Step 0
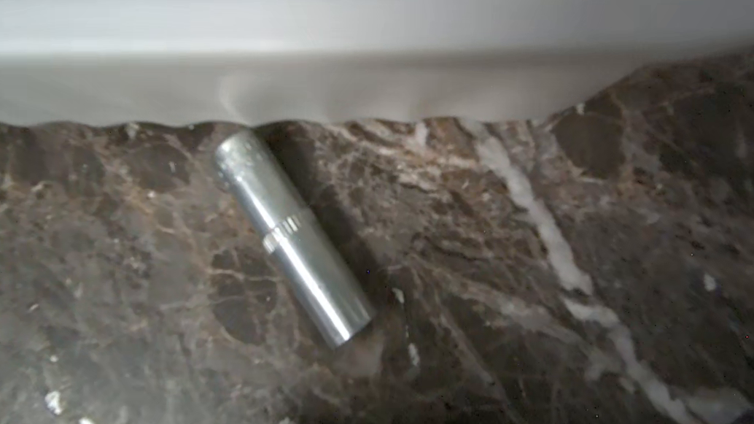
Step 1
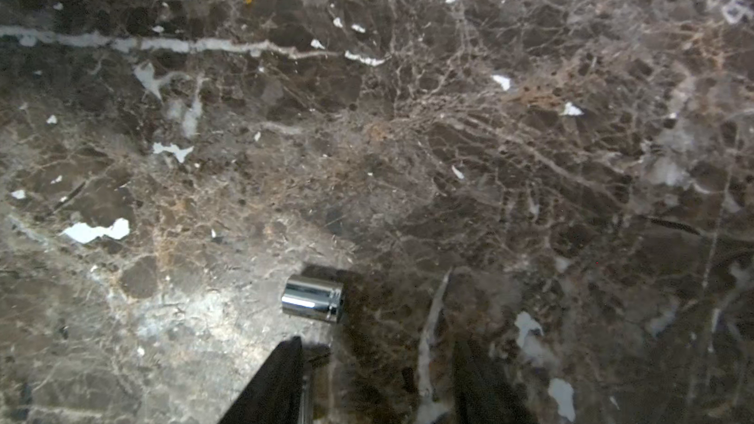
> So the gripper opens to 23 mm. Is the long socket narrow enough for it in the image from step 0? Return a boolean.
true
